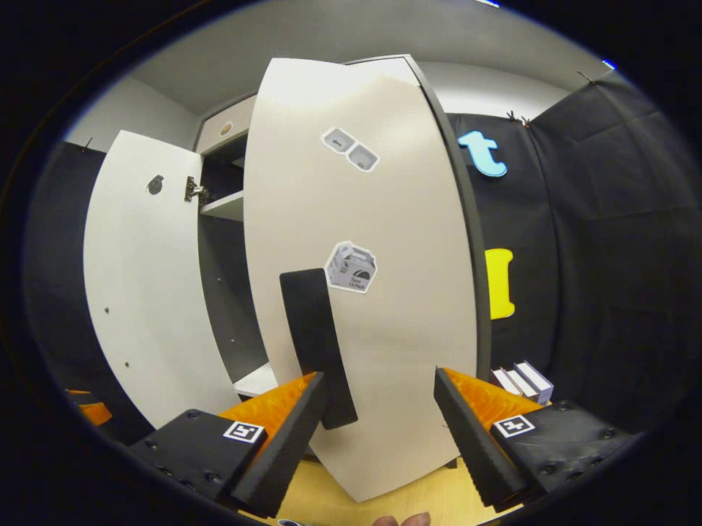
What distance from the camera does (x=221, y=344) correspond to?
41.9cm

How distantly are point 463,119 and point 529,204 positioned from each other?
573 millimetres

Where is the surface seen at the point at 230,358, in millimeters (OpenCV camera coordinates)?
(-273, 236, 432)

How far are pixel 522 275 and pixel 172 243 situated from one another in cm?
109.7

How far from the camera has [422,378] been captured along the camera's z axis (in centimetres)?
26.3

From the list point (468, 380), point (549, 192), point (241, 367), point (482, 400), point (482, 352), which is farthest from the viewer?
point (549, 192)

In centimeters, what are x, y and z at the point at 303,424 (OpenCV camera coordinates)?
(-2.7, 9.1, 8.9)

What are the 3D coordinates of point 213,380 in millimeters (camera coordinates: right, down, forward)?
(-281, 259, 353)

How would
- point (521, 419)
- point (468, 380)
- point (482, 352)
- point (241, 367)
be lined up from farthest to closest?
point (241, 367), point (482, 352), point (468, 380), point (521, 419)

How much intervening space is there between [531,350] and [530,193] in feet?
2.562

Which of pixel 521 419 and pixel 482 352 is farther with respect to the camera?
pixel 482 352

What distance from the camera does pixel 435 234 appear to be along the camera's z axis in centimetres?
26.3

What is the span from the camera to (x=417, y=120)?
0.267 m

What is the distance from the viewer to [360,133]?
26.9cm

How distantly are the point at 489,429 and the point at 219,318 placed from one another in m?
0.510

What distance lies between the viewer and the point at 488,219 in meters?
0.790

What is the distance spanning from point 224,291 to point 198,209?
0.213m

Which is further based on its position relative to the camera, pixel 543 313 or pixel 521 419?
pixel 543 313

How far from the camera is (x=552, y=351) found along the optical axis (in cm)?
68.8

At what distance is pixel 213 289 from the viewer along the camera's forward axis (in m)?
0.436

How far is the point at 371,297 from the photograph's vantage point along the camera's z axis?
26.9cm

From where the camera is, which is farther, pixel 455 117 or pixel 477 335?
pixel 455 117

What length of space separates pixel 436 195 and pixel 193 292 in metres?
0.453
